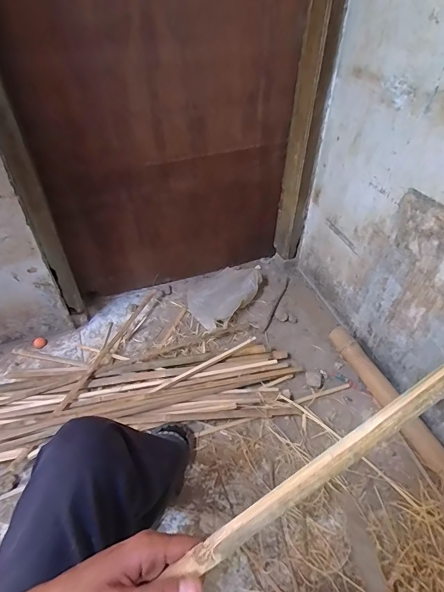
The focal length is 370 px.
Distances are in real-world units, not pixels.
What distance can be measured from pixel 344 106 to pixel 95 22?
2.301ft

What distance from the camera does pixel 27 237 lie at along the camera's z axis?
1068mm

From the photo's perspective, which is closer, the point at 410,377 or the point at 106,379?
the point at 410,377

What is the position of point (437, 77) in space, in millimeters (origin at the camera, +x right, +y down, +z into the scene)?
(462, -469, 790)

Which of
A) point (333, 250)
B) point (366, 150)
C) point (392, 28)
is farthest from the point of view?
point (333, 250)

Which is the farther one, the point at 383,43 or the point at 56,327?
the point at 56,327

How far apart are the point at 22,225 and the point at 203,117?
63.8cm

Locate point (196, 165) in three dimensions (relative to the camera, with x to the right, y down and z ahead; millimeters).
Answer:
(-86, -448, 1262)

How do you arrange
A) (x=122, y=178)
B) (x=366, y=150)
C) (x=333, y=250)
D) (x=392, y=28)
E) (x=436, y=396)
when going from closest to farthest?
(x=436, y=396)
(x=392, y=28)
(x=366, y=150)
(x=122, y=178)
(x=333, y=250)

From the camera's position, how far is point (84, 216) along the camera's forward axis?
116.6 centimetres

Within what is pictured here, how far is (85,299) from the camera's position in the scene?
1423 millimetres

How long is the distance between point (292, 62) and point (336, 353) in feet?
3.137

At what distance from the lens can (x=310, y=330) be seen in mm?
1352

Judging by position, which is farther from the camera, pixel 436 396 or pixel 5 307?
pixel 5 307

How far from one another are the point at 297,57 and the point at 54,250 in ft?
3.173

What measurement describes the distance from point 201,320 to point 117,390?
0.365 metres

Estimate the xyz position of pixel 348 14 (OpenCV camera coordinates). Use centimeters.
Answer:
(33.7, -75.3, 98.2)

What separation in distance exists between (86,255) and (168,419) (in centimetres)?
63.6

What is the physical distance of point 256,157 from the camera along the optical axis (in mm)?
1321

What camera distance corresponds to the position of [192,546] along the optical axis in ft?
1.006

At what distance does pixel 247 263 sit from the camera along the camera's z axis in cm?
163.3

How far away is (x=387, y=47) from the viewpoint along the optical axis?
2.940 ft

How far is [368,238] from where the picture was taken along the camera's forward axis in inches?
44.04
